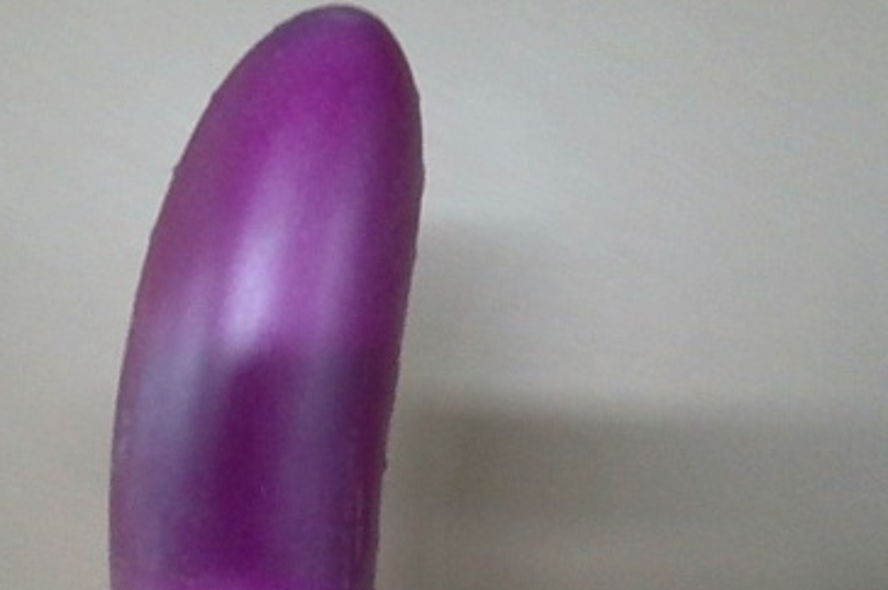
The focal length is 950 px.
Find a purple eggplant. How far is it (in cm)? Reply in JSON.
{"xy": [259, 379], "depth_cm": 10.5}
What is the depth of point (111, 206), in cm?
27.9
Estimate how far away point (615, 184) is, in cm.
25.9
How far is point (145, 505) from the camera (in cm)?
11.2
